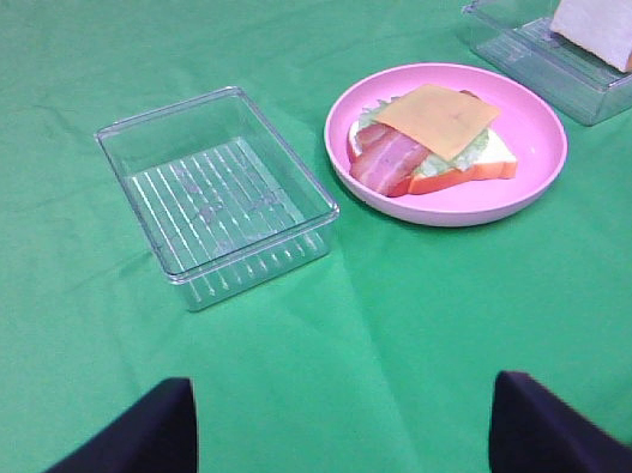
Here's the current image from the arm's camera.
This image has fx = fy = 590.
**Check whether the sandwich at <427, 140> measures more than 0.22 m from side to side. True or false?**
False

**What's the straight distance from the sandwich at <427, 140> over to the plate at <528, 125>? Tell me briefly.**
Just about 0.111 m.

